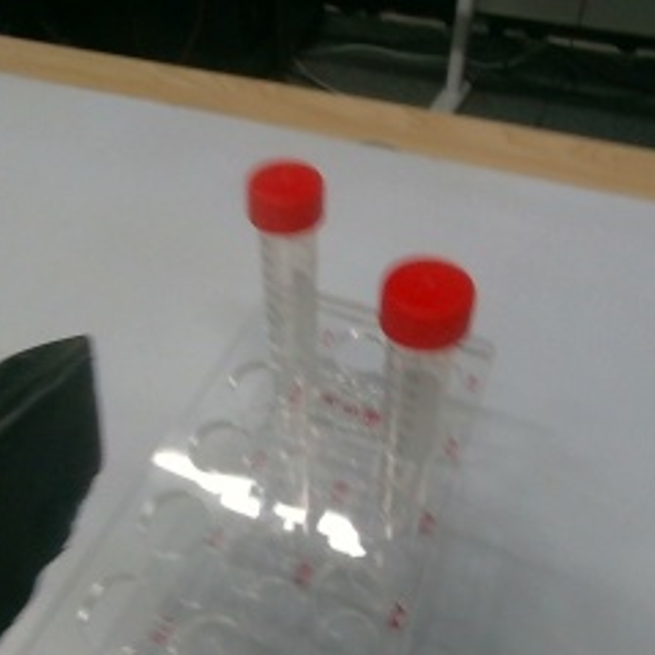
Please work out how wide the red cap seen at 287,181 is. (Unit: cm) Something like 1.8 centimetres.
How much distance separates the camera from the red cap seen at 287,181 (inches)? Depth: 6.1 inches.
